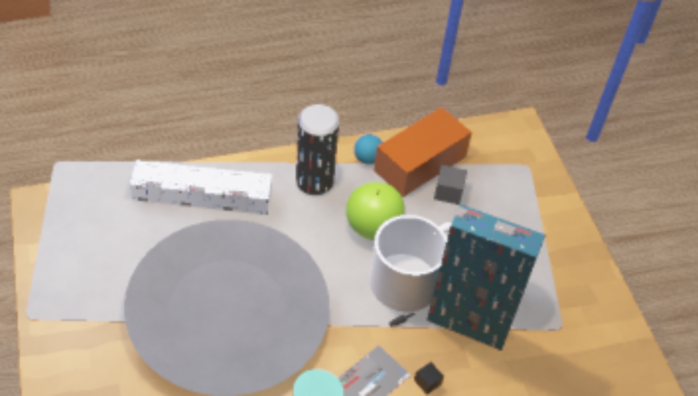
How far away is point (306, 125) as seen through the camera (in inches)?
49.98

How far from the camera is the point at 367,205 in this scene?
128.2 centimetres

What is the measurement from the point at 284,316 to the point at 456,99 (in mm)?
1363

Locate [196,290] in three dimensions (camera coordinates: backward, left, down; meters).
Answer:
(-1.257, 0.195, 0.119)

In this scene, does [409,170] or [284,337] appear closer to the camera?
[284,337]

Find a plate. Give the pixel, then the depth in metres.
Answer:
(227, 308), 1.245 metres

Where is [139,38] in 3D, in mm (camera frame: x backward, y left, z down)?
(-2573, 555, -425)

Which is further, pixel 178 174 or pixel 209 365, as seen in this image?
pixel 178 174

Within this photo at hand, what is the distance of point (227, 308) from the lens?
49.01 inches

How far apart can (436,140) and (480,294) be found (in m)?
0.28

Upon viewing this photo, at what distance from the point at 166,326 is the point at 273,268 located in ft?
0.52

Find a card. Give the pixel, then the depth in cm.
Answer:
(371,381), 120.5 cm

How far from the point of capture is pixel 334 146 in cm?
130.1

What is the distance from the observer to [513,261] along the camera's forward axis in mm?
1106

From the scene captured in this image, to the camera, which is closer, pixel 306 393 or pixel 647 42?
pixel 306 393

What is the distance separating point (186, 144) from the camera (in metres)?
2.36

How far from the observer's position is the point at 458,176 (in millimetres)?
1363

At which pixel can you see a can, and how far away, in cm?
(316, 148), 128.7 cm

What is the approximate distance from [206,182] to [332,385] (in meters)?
0.35

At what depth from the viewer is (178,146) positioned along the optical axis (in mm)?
2351

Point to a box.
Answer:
[422,150]
